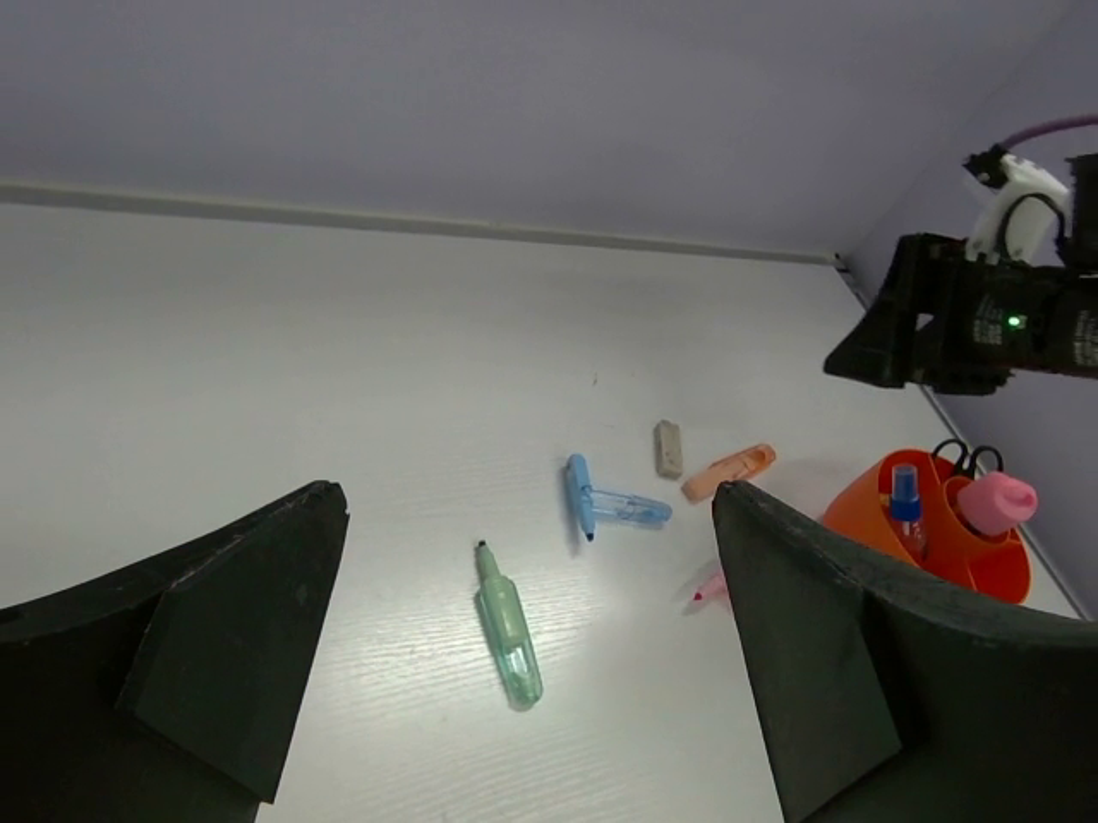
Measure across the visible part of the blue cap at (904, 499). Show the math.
True size ≈ 4.3 cm
Edge pixels: (904, 463), (904, 520)
Size in the image = 520 - 463 = 57 px
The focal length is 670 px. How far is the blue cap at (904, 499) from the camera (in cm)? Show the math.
Depth = focal length · true size / size in the image = 670 · 4.3 / 57 = 50.5 cm
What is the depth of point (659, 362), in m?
0.677
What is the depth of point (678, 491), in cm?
58.6
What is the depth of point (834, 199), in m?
0.875
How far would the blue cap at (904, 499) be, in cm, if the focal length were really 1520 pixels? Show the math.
Depth = focal length · true size / size in the image = 1520 · 4.3 / 57 = 114.7 cm
